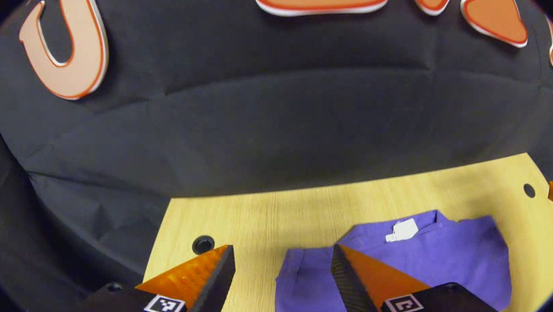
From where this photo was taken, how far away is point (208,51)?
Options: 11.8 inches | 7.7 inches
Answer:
7.7 inches
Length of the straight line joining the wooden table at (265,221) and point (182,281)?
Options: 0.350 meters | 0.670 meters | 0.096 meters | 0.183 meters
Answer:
0.350 meters
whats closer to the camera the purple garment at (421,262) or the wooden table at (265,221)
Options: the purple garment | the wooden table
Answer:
the purple garment
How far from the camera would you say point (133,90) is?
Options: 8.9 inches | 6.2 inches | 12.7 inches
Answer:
8.9 inches
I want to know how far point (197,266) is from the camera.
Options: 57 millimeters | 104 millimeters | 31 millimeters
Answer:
104 millimeters
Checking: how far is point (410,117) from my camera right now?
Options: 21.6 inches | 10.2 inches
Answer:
10.2 inches
